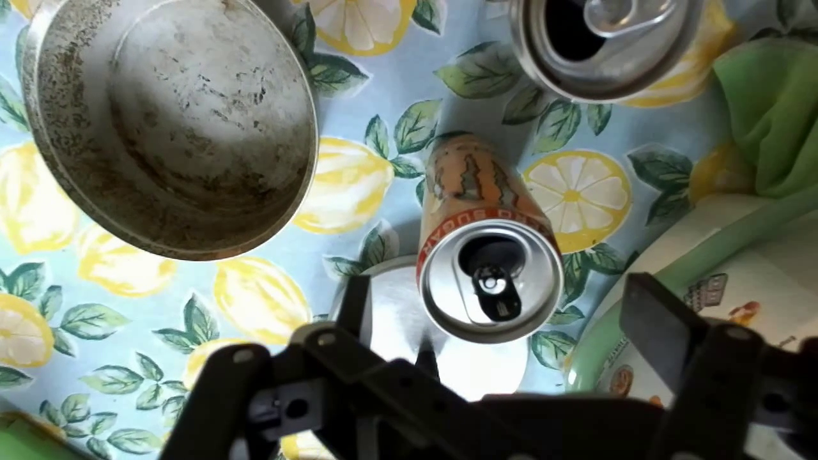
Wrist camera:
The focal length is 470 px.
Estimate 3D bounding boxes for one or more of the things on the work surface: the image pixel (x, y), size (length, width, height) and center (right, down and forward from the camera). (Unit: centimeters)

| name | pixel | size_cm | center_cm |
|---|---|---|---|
| silver soda can | [489, 270] | [5.5, 5.2, 16.4] | [3.5, -0.9, 24.0] |

